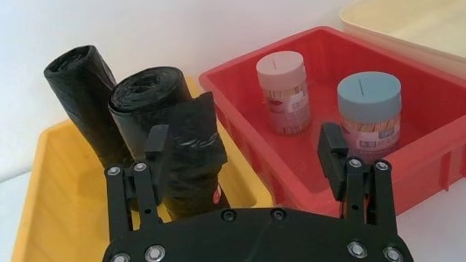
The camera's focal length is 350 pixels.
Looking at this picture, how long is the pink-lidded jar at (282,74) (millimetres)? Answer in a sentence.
The true length of the pink-lidded jar at (282,74), not its pixel size, is 99 mm.
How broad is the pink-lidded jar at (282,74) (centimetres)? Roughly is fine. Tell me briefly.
For the pink-lidded jar at (282,74), the width is 5 cm.
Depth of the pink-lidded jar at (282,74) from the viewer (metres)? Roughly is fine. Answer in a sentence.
Measured from the camera, the pink-lidded jar at (282,74) is 0.37 m away.
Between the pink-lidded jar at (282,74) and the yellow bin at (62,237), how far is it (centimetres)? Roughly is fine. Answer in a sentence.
The pink-lidded jar at (282,74) lies at a distance from the yellow bin at (62,237) of about 27 cm.
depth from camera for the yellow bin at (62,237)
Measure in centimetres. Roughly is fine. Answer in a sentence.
The yellow bin at (62,237) has a depth from the camera of 32 cm.
